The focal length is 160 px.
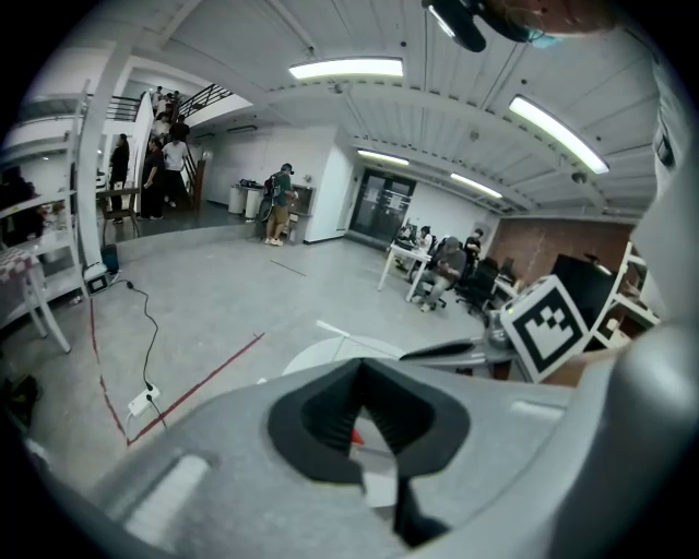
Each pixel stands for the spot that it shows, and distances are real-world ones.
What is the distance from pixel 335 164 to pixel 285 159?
3.774 feet

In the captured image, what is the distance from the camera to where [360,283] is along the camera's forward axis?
105.72 inches

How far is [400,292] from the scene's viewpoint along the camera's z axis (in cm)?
283.9

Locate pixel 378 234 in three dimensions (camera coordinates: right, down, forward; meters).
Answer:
(0.748, -1.447, 5.299)

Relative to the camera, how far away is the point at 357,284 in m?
2.600

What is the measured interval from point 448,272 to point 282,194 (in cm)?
303.7

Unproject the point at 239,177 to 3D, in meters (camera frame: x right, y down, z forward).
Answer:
(-3.074, -2.674, 3.440)

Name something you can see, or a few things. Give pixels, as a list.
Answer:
- red handle (356, 437)

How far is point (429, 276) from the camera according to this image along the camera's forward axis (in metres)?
2.510

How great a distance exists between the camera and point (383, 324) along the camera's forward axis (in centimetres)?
186.0

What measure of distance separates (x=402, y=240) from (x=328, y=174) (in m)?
2.294

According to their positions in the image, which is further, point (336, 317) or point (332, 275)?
point (332, 275)

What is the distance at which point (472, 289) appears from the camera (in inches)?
119.77

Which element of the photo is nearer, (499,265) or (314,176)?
(314,176)

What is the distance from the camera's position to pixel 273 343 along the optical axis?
1.184 meters

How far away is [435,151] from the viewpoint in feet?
9.119

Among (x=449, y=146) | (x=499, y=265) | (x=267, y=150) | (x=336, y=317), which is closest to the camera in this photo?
(x=336, y=317)

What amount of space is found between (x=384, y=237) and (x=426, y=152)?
9.203 feet
